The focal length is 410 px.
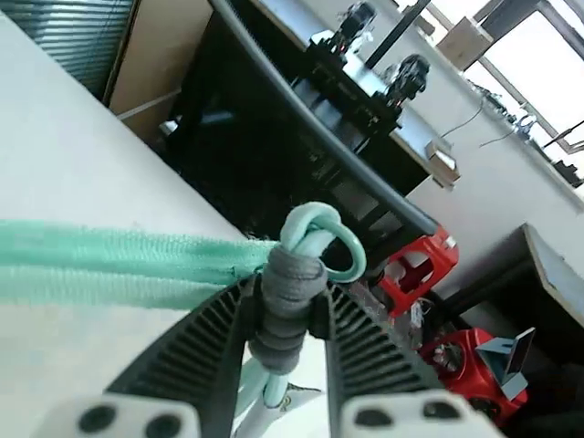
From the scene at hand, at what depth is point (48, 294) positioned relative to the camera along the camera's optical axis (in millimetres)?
141

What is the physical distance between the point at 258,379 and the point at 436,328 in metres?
2.452

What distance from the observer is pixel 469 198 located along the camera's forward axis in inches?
87.66

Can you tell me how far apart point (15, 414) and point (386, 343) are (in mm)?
344

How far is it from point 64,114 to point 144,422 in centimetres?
56.8

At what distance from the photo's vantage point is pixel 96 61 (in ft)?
3.600

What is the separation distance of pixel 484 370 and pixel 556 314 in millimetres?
623

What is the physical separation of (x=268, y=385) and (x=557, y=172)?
7.695 ft

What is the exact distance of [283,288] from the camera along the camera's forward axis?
0.413ft

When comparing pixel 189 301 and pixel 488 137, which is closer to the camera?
pixel 189 301

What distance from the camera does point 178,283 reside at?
0.150m

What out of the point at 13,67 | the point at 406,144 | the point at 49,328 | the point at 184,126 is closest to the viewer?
the point at 49,328

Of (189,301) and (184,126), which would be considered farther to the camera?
(184,126)

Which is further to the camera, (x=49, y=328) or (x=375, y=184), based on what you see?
(x=375, y=184)

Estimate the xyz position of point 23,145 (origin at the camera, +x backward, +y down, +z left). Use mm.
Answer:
(-467, -83, 314)

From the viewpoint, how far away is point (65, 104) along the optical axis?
0.547 meters

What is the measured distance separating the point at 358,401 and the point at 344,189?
60.1 cm

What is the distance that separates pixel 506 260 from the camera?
91.79 inches

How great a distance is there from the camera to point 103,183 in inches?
20.02

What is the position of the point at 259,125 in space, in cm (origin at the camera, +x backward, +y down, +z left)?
(-65.8, -15.0, 6.6)

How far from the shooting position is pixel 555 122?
2.112 m

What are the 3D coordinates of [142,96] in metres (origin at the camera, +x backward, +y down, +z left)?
(-1.392, -0.414, 0.533)

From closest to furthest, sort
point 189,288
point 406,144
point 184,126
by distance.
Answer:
point 189,288 → point 184,126 → point 406,144
